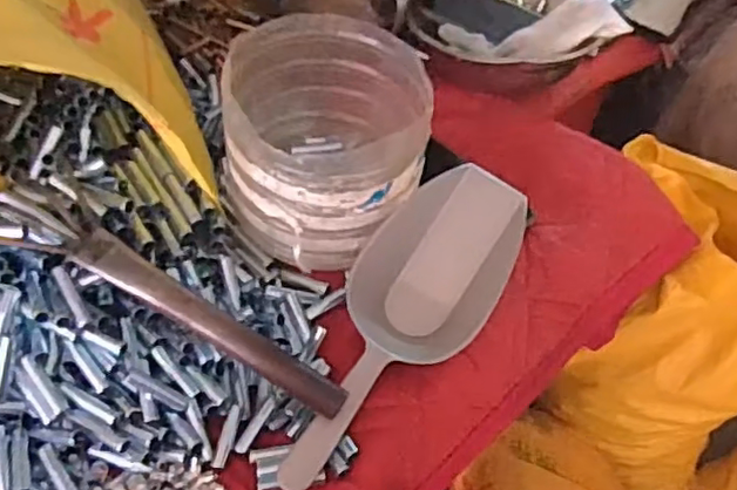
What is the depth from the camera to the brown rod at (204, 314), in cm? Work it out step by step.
Opposite edges: (79, 240), (343, 405)
Physical span across the line of sight ~ 22.1 cm
Span in pixels = sqrt((343 - 79)**2 + (405 - 240)**2) = 311 px
Focal length ~ 700 px
Depth = focal length * physical span / span in pixels = 700 * 22.1 / 311 = 49.7 cm
